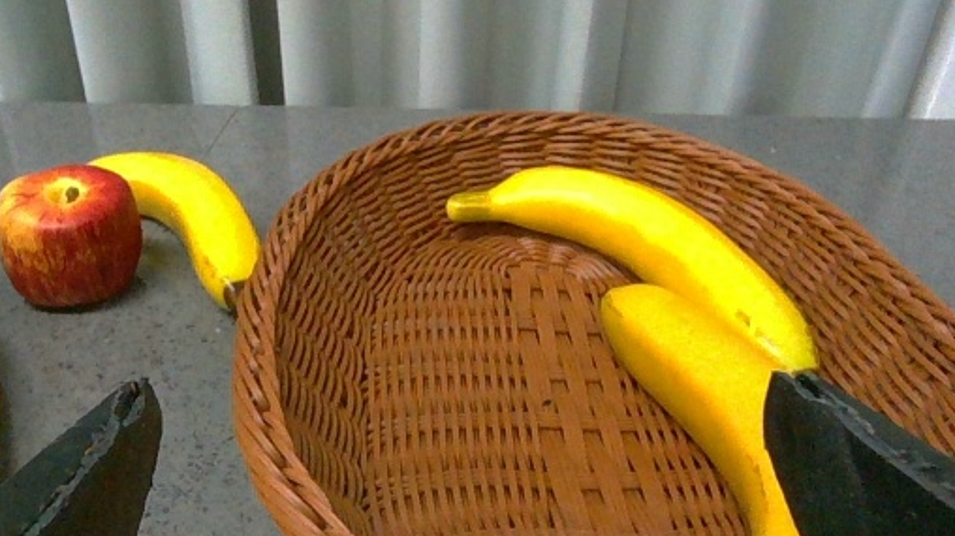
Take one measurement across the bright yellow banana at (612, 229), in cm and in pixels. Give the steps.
True size ≈ 15.5 cm
Endpoints: (502, 181), (798, 310)
Size in pixels = √((798 − 502)² + (310 − 181)²) = 323 px
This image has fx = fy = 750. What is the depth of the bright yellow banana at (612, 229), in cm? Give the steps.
Depth = focal length × true size ÷ size in pixels = 750 × 15.5 ÷ 323 = 36.0 cm
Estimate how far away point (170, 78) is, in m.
0.676
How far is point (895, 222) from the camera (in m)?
0.468
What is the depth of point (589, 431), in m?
0.295
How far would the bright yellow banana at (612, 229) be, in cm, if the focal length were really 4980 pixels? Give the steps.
Depth = focal length × true size ÷ size in pixels = 4980 × 15.5 ÷ 323 = 239.0 cm
